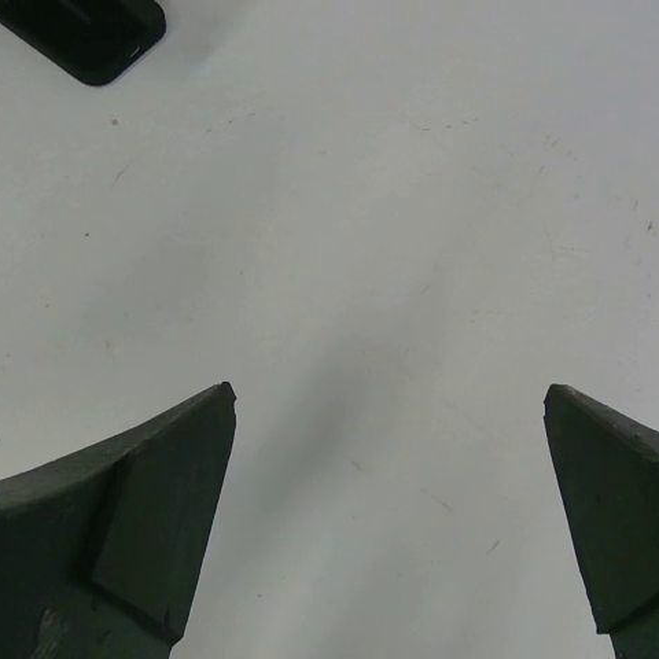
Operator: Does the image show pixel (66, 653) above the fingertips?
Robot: No.
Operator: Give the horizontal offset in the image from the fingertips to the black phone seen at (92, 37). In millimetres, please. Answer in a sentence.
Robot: With respect to the gripper tips, the lateral displacement of the black phone seen at (92, 37) is 193 millimetres to the left.
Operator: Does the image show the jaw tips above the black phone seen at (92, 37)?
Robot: No.
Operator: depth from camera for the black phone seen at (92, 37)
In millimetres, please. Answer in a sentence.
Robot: The photo places the black phone seen at (92, 37) at a depth of 342 millimetres.
